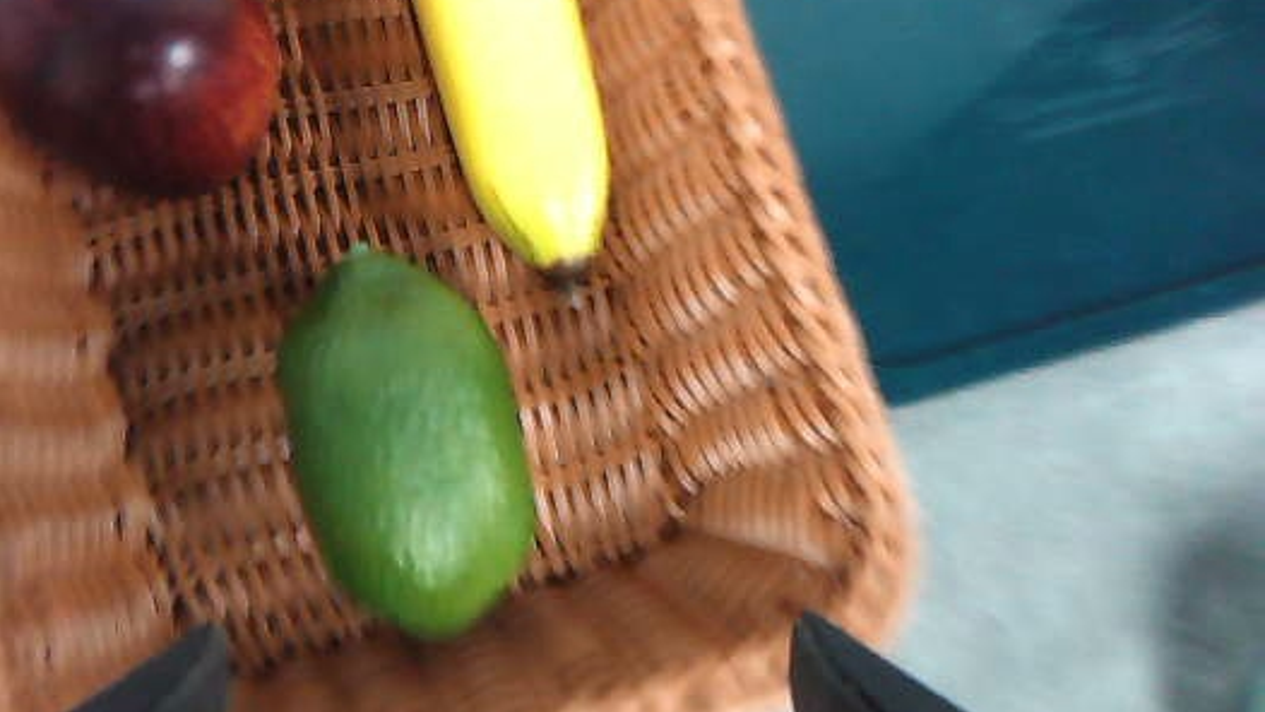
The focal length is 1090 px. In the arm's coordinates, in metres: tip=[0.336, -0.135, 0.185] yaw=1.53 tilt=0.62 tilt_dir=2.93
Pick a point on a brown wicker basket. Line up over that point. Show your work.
Brown wicker basket: pixel (75, 333)
Going straight down, the gripper lands at: (451, 662)
Gap right in the image ≈ -0.090 m
Gap up in the image ≈ 0.076 m
Image right, in the arm's axes = (cos(yaw), sin(yaw)) = (cos(1.53), sin(1.53)) = (0.041, 0.999)
Image up, in the arm's axes = (-sin(yaw), cos(yaw)) = (-0.999, 0.041)
Move = gap right × image right + gap up × image up = -0.090 × (0.041, 0.999) + 0.076 × (-0.999, 0.041) = (-0.080, -0.087) m
Target = tip + move = (0.336, -0.135) + (-0.080, -0.087) = (0.256, -0.222) m
Distance to move = √((-0.080)² + (-0.087)²) = 0.118 m
Lined up before the move (within 0.02 m)? 0.118 ≥ 0.02, so no
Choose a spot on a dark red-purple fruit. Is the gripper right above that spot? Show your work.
Dark red-purple fruit: pixel (128, 51)
Going straight down, the gripper lands at: (451, 662)
Gap right in the image ≈ -0.070 m
Gap up in the image ≈ 0.121 m
Image right, in the arm's axes = (cos(yaw), sin(yaw)) = (cos(1.53), sin(1.53)) = (0.041, 0.999)
Image up, in the arm's axes = (-sin(yaw), cos(yaw)) = (-0.999, 0.041)
Move = gap right × image right + gap up × image up = -0.070 × (0.041, 0.999) + 0.121 × (-0.999, 0.041) = (-0.124, -0.065) m
Target = tip + move = (0.336, -0.135) + (-0.124, -0.065) = (0.212, -0.200) m
Distance to move = √((-0.124)² + (-0.065)²) = 0.140 m
Lined up (within 0.02 m)? 0.140 ≥ 0.02, so no
